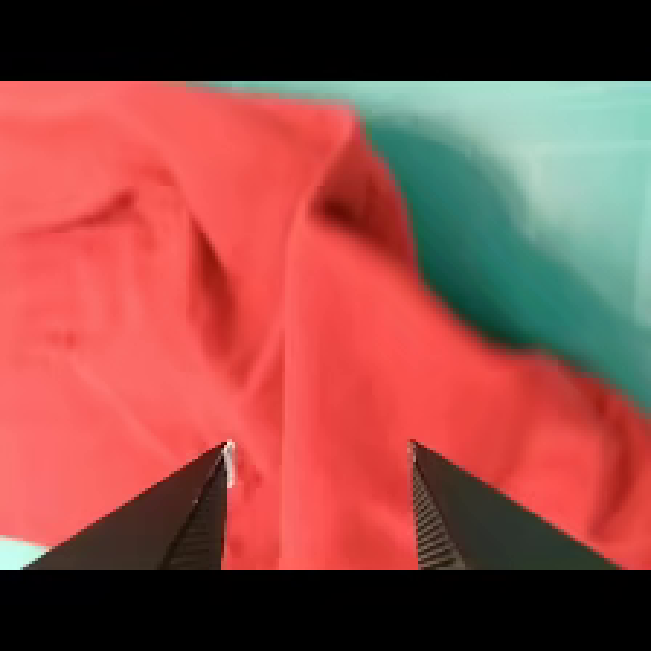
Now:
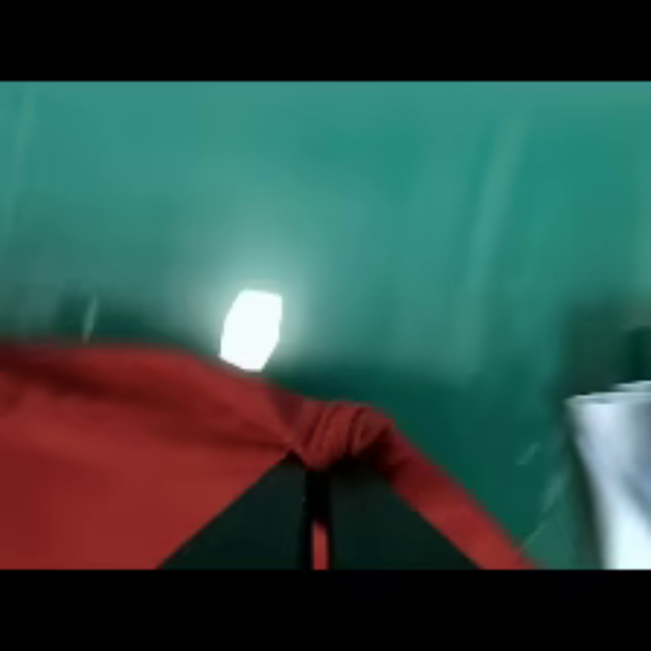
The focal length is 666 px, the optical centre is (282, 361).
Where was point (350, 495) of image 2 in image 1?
on the gripper
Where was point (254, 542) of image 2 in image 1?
on the gripper
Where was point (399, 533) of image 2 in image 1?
on the gripper
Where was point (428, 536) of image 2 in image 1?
on the gripper
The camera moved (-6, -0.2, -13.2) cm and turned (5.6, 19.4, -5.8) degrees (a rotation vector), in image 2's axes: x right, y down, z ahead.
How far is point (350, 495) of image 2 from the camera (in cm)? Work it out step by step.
Same point in image 1: it moves with the camera, so can't triangulate
Depth by eye: about 13.5 cm
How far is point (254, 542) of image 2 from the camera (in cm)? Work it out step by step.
Same point in image 1: it moves with the camera, so can't triangulate
Depth by eye: about 11.2 cm
